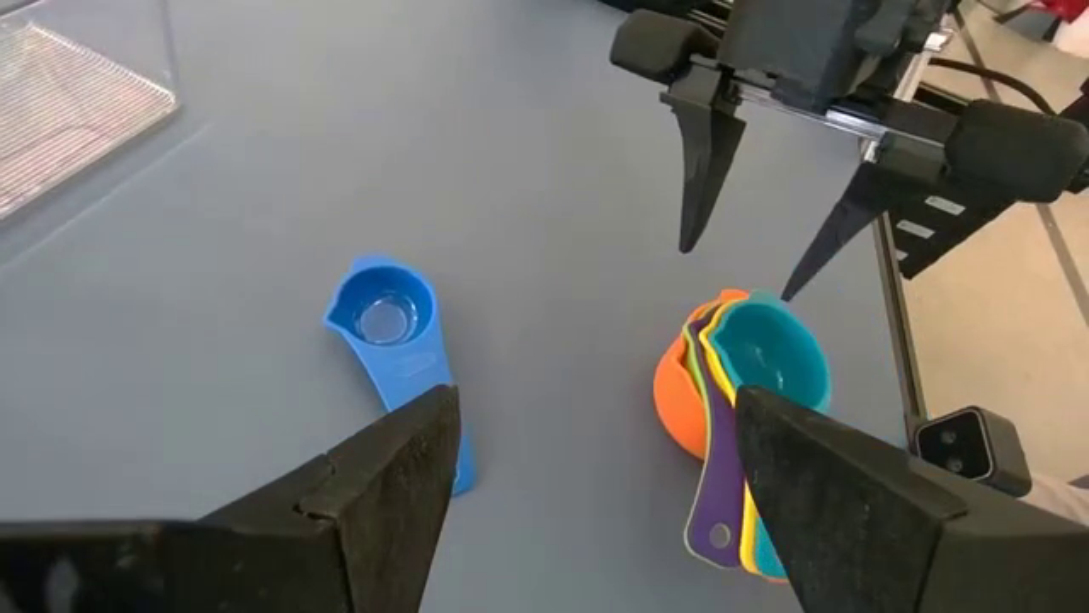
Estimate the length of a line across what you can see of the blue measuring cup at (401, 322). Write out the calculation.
Actual size ≈ 5.2 cm
Endpoints: (355, 355), (436, 298)
Size in the image = sqrt((436 - 355)^2 + (355 - 298)^2) = 99 px
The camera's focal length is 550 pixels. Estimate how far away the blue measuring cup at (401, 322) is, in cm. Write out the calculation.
Depth = focal length * actual size / size in the image = 550 * 5.2 / 99 = 28.9 cm
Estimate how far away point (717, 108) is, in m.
0.25
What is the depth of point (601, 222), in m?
0.40
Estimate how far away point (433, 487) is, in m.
0.09
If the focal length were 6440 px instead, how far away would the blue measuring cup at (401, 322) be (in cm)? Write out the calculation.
Depth = focal length * actual size / size in the image = 6440 * 5.2 / 99 = 338.3 cm
